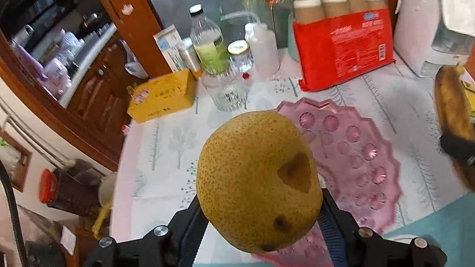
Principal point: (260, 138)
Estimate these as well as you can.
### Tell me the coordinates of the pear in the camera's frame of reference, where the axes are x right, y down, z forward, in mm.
-1, 20, 80

